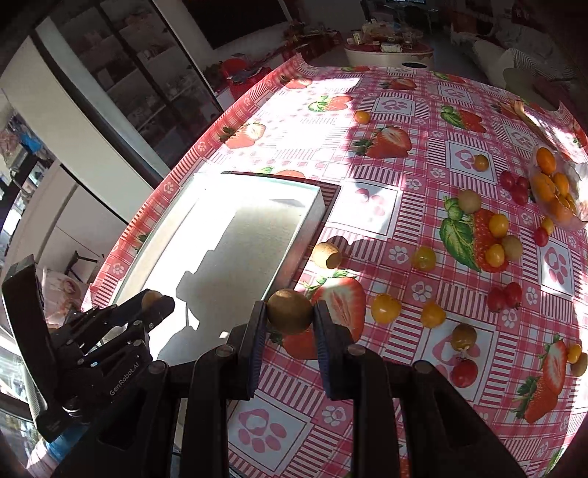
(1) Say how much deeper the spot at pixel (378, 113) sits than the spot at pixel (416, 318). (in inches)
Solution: approx. 5.7 inches
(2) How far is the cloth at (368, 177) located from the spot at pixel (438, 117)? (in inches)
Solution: approx. 8.0 inches
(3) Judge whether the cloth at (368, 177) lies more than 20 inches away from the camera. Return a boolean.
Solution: false
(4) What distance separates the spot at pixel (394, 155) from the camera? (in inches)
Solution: approx. 9.7 inches
